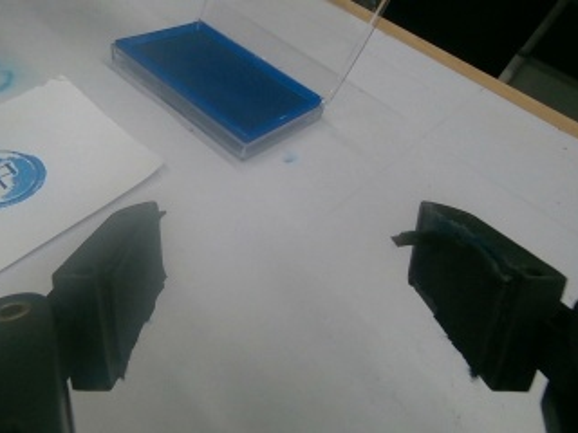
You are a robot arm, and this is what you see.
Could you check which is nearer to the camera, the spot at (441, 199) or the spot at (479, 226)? Looking at the spot at (441, 199) and the spot at (479, 226), what sits nearer the lens is the spot at (479, 226).
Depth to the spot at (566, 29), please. The estimated depth of the spot at (566, 29) from the camera is 1.372 m.
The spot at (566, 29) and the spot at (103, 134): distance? Going straight from the spot at (566, 29) to the spot at (103, 134) covers 1.637 m.
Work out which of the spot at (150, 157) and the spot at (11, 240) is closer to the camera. Between the spot at (150, 157) and the spot at (11, 240), the one more in the foreground is the spot at (11, 240).
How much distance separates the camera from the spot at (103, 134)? In this image, the depth of the spot at (103, 134) is roughly 0.227 m.
